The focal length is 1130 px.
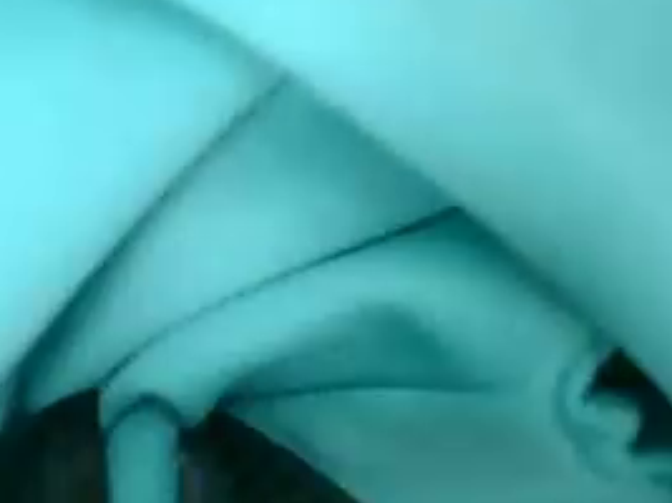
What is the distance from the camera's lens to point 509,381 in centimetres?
13.1

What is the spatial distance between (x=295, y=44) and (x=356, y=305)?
29mm

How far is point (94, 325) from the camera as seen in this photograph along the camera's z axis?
0.126m

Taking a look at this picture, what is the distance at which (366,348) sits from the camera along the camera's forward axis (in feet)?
0.421

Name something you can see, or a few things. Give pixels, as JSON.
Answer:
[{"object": "crumpled teal cotton shirt", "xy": [446, 21]}]

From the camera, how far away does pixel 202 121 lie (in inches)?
4.73

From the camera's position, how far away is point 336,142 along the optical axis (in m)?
0.126

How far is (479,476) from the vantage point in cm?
13.2

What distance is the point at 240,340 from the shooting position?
4.92 inches

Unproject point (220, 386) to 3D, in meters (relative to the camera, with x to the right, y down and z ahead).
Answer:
(-0.013, 0.015, 0.126)

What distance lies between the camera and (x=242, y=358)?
0.411ft

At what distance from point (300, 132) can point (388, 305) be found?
0.021 metres

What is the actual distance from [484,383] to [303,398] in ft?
0.067

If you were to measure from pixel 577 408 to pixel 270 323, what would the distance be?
0.035 metres

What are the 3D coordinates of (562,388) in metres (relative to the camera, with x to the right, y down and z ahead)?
(0.025, 0.015, 0.131)
